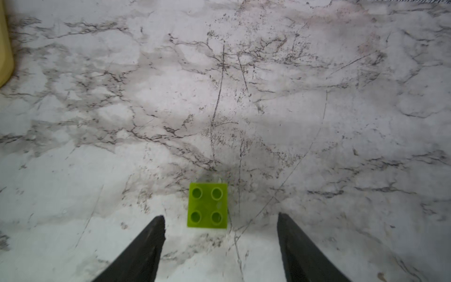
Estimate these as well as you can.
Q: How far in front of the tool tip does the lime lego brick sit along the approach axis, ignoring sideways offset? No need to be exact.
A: 3 cm
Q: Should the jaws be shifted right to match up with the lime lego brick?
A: Nope
